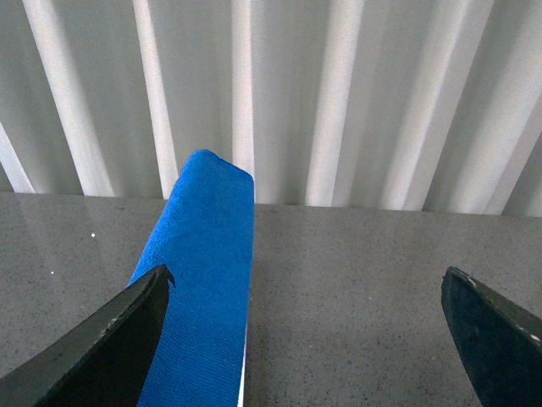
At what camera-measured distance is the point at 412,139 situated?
0.593 metres

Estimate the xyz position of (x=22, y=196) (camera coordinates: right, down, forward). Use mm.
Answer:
(-491, -25, 663)

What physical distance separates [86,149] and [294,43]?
406 millimetres

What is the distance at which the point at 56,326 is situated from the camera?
0.403 m

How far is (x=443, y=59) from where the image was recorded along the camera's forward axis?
20.13 inches

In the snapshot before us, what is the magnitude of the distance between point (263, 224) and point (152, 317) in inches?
20.73

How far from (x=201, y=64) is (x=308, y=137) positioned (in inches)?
8.70

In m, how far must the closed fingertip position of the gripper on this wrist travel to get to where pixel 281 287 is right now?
0.385

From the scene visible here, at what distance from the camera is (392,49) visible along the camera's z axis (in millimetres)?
534

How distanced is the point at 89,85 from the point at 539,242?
2.719 feet

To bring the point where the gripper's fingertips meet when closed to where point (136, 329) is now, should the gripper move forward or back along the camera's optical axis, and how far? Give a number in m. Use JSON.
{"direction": "back", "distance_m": 0.021}

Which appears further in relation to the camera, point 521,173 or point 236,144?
point 521,173

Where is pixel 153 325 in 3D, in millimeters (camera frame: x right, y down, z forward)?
(-31, 31, 90)

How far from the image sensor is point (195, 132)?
0.605 meters

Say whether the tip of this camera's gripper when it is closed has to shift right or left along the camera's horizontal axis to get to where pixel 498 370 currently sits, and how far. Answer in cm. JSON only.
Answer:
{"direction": "right", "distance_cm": 4.5}

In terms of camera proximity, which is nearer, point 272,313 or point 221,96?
point 272,313

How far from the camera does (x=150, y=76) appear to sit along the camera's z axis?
527 millimetres

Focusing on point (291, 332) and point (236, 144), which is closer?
point (291, 332)

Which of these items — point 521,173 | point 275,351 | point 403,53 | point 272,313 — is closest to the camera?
point 275,351

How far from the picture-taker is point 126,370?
0.078m

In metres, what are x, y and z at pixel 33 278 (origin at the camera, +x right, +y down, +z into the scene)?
(-0.333, 0.098, 0.470)

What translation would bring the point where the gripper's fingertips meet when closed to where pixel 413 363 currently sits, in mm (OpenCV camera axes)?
(154, 154, 280)

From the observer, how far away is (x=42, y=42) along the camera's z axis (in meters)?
0.506

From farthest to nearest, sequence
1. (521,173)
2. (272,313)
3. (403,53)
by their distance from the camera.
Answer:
(521,173) → (403,53) → (272,313)

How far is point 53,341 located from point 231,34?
0.475 metres

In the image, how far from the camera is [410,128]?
0.591 meters

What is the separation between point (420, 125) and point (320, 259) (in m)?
0.287
